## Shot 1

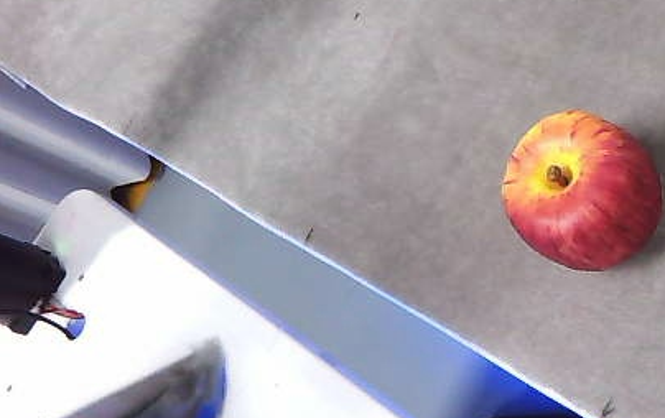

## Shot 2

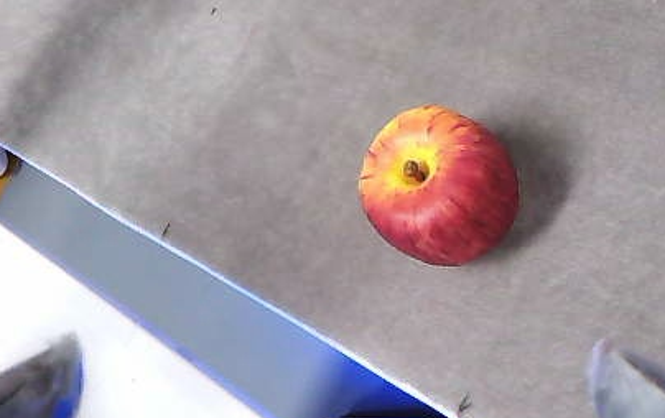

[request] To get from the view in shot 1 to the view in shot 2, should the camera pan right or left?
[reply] right
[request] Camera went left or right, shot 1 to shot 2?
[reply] right
